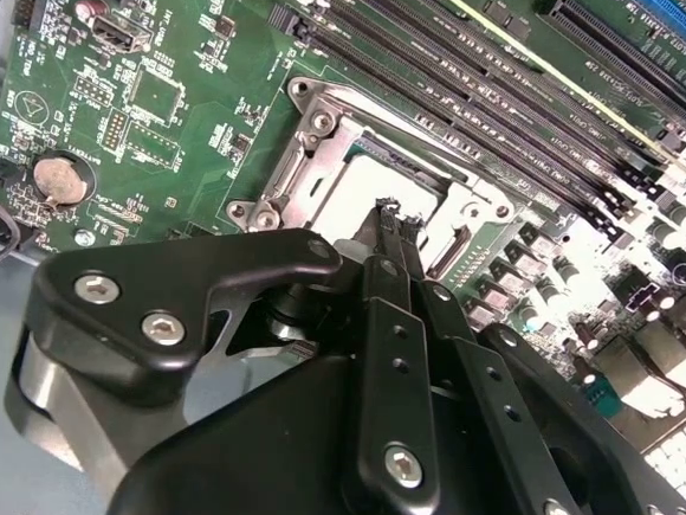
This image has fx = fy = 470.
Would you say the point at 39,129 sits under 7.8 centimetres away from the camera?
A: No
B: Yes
A: No
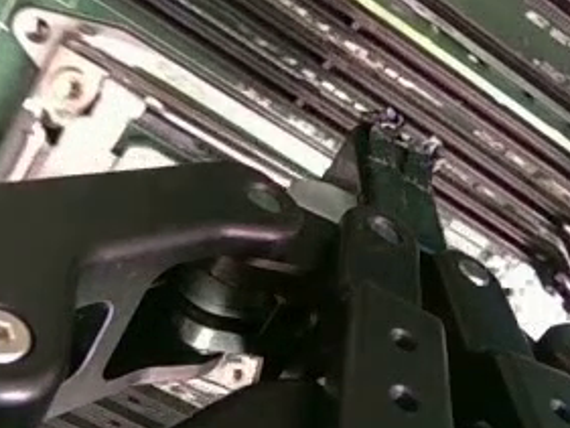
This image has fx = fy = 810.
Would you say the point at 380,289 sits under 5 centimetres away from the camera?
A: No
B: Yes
A: No
